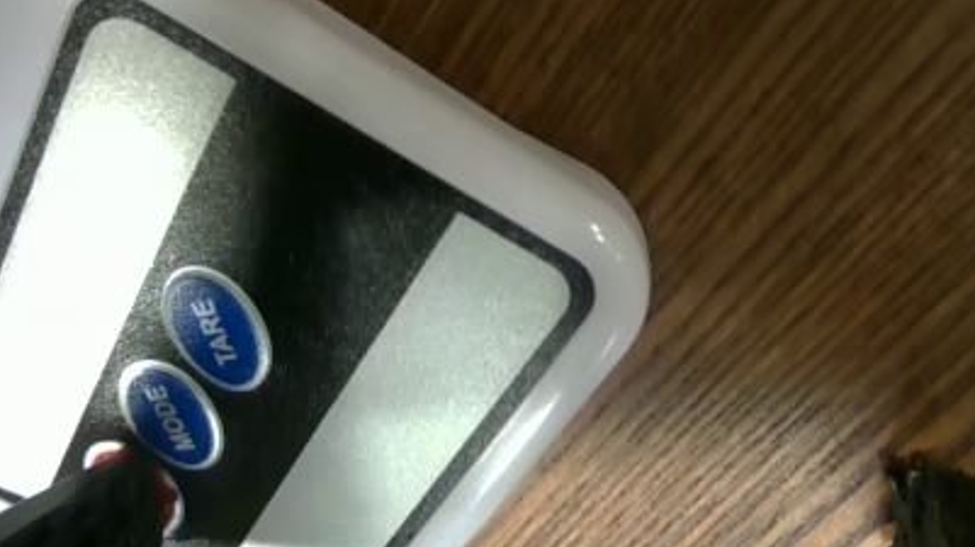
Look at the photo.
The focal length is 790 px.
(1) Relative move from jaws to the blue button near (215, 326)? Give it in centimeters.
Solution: 3.5 left, 2.4 up, 0.1 forward
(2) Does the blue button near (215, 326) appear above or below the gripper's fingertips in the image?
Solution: above
